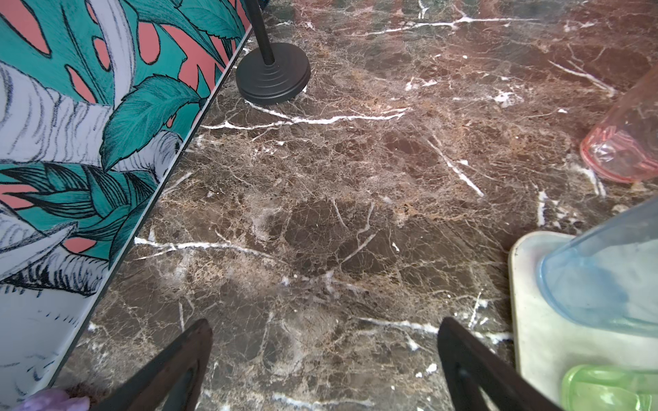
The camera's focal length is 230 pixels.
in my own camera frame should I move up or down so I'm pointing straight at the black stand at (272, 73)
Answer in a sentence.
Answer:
Nudge it up.
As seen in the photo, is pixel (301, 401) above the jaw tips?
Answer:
No.
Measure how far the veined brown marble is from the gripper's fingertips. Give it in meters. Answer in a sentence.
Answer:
It measures 0.170 m.
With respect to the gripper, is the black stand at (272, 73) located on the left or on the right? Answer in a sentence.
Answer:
That's left.
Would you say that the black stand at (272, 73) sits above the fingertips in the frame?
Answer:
Yes.
